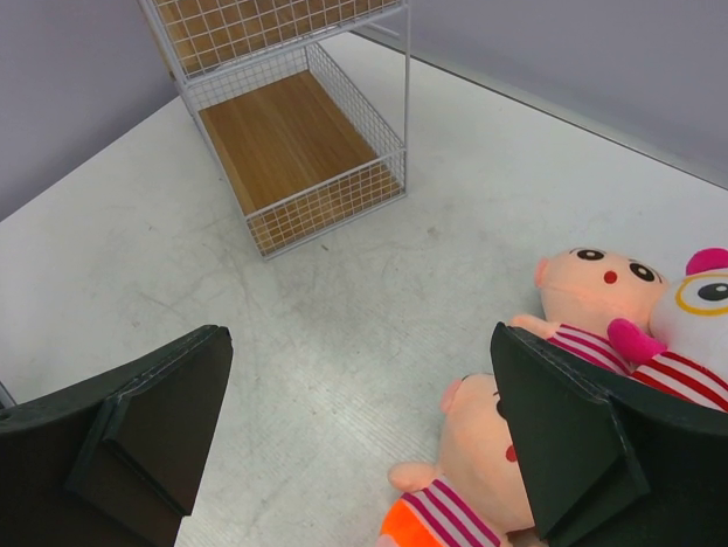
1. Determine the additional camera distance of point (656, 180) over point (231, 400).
4 inches
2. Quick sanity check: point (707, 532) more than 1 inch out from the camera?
yes
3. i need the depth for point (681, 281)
15 inches
